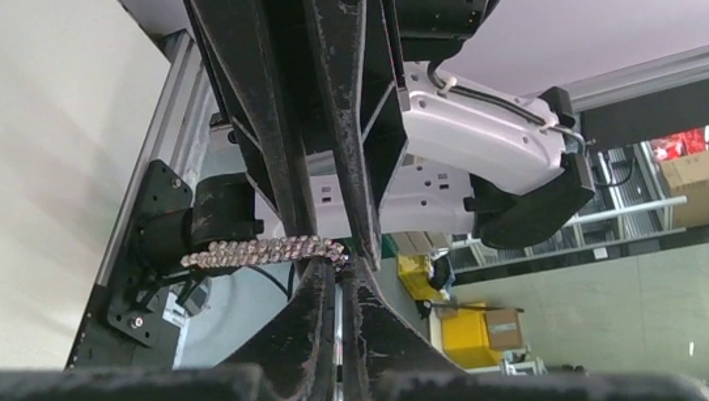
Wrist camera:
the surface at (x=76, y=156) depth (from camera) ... 53 cm
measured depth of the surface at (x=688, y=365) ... 455 cm
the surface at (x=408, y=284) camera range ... 392 cm
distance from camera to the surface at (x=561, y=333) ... 456 cm
